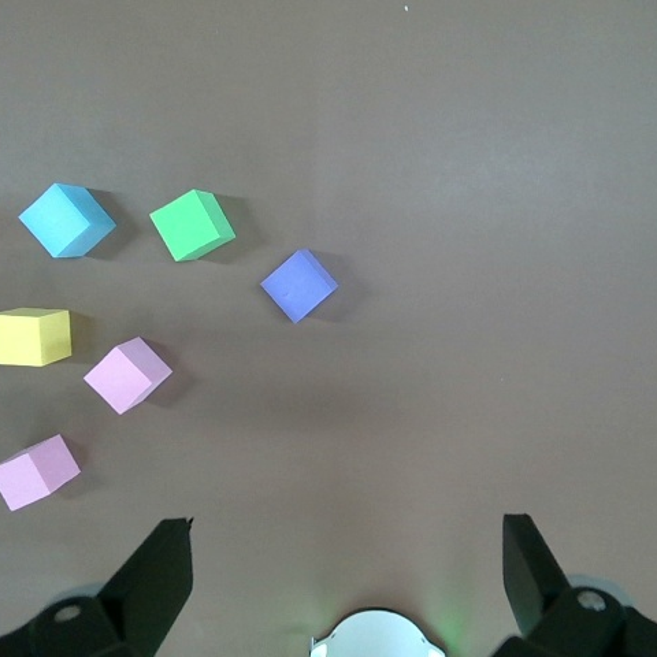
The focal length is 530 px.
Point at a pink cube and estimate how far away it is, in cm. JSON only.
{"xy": [37, 471], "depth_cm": 64.8}
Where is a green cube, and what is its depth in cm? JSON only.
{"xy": [192, 225], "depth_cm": 59.2}
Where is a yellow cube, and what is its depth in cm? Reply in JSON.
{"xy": [28, 336], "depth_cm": 61.8}
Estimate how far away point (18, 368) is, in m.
0.698
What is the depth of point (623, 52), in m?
0.593
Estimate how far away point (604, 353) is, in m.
0.658
